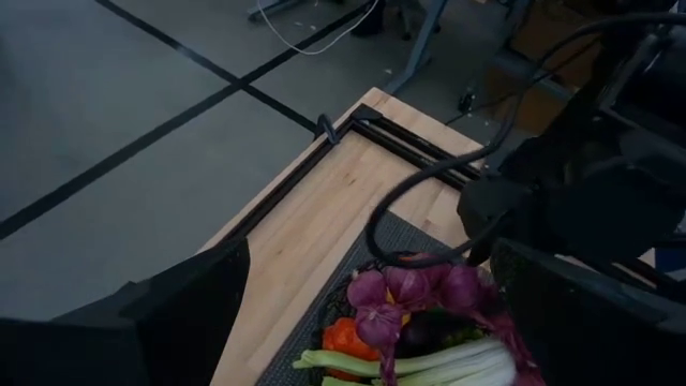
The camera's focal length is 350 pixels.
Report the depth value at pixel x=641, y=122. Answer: 0.8 feet
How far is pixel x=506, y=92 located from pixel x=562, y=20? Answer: 1.7 feet
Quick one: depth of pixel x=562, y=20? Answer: 6.4 feet
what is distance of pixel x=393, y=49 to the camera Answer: 9.1 feet
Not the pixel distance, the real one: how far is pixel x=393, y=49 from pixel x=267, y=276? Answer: 8.6 feet
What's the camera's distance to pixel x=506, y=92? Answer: 7.8 feet
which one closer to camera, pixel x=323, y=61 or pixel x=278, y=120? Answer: Pixel x=278, y=120
